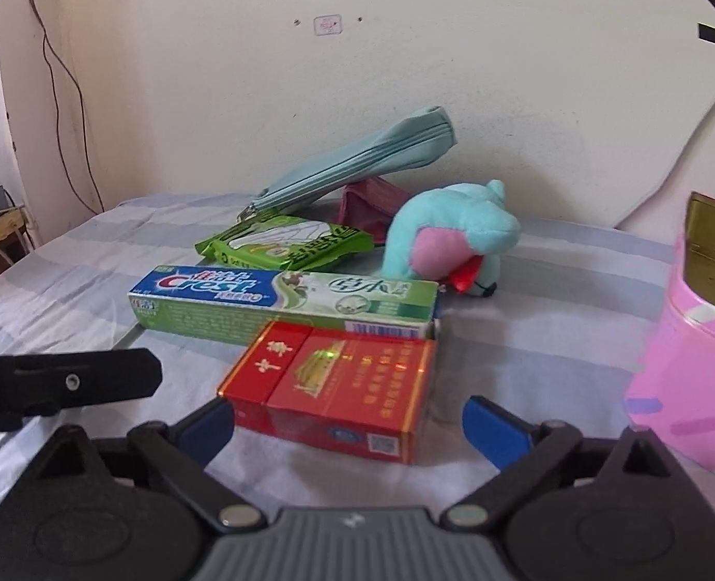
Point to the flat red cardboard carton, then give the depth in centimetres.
(x=338, y=391), 14.9 cm

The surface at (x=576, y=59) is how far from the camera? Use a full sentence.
From the lens, the surface at (x=576, y=59) is about 28.2 cm away.

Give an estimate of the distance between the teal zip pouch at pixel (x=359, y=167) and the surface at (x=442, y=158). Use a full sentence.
Between the teal zip pouch at pixel (x=359, y=167) and the surface at (x=442, y=158), the distance is 14.7 cm.

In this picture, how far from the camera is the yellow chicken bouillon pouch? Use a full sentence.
There isn't a yellow chicken bouillon pouch in this view.

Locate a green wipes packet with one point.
(x=287, y=246)

